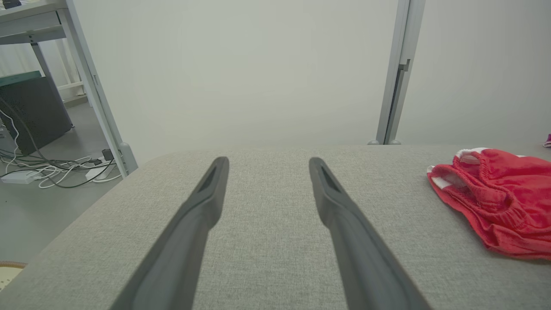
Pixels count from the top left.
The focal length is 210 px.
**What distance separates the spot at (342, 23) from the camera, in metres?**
0.588 m.

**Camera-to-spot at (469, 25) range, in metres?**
0.556 m.

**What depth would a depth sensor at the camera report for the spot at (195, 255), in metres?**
0.066 m.

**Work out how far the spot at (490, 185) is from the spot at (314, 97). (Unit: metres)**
0.517 m.

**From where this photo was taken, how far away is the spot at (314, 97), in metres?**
0.690 m.

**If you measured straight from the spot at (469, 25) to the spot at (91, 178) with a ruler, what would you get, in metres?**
1.687 m.

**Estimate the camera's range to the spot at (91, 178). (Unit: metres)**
1.097 m.

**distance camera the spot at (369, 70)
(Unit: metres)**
0.638 m.

